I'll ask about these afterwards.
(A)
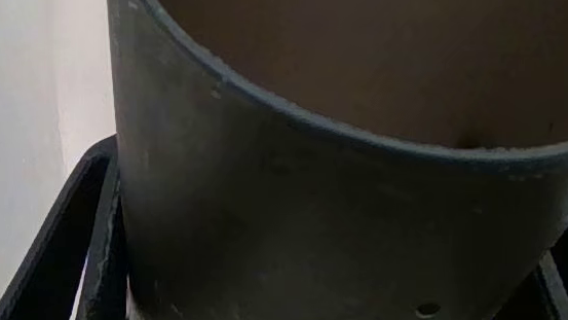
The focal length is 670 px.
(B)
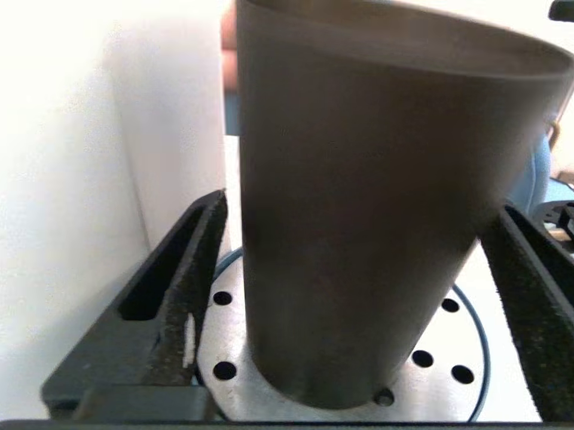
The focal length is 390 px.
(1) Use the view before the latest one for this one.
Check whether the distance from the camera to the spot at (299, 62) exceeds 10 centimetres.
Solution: Yes
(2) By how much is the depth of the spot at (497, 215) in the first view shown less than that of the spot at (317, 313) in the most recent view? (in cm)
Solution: 2.2
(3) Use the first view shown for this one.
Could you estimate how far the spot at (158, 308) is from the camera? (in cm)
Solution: 12.7
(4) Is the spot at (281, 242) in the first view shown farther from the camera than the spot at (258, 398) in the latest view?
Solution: No
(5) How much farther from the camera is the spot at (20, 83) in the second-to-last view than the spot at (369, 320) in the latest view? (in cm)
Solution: 6.1
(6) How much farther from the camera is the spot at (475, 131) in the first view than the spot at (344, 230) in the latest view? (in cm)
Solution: 6.6
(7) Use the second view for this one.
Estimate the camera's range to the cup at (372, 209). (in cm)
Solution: 8.4
